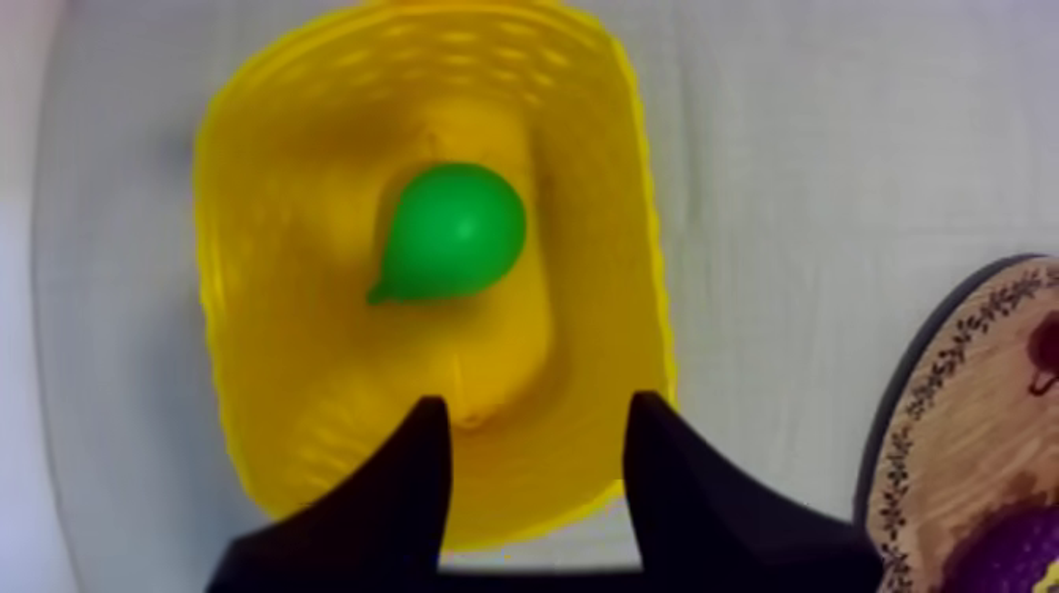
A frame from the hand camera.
Before I do anything, I need to know how wide the green pear is. [inches]

2.7 in

Of the yellow basket and the green pear, which is a longer way from the camera?

The green pear

